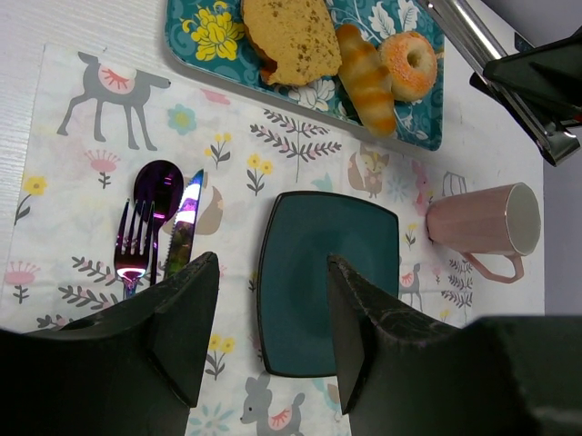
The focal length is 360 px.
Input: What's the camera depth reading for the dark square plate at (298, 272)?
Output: 35.6 cm.
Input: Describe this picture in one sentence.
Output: A robot gripper is above a table covered with an animal and flower print, with a dark plate, a pink mug, shiny cutlery and a floral tray of bread items.
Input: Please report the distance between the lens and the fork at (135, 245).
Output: 28.6 cm.
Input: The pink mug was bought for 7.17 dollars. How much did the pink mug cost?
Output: 7.17 dollars
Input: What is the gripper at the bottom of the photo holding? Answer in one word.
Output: Nothing
